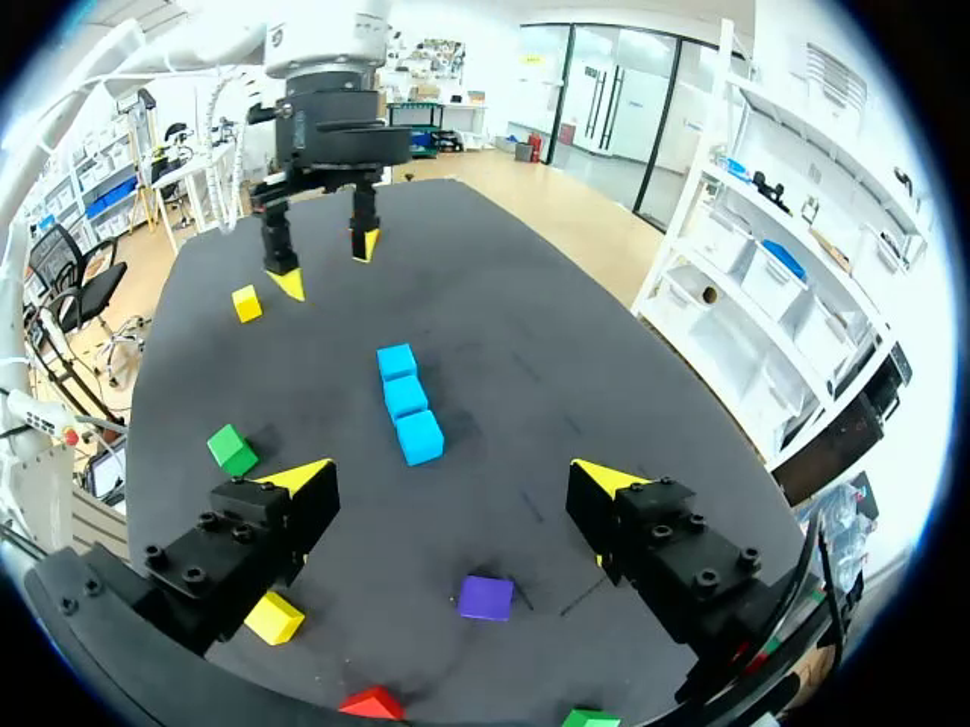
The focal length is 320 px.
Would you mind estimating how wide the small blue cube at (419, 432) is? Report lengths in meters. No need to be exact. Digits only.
0.03
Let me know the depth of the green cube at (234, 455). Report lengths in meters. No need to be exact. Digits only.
0.20
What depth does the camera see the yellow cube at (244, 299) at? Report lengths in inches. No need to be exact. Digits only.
13
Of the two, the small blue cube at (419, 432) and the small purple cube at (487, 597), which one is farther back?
small blue cube
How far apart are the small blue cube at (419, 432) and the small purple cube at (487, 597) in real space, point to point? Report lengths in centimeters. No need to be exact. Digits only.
13
